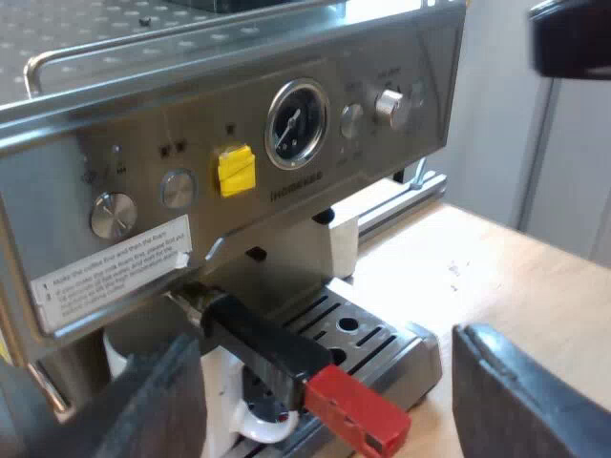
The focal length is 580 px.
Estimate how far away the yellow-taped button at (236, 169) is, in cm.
26.5
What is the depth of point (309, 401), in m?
0.260
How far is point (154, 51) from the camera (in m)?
0.236
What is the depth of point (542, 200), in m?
1.379
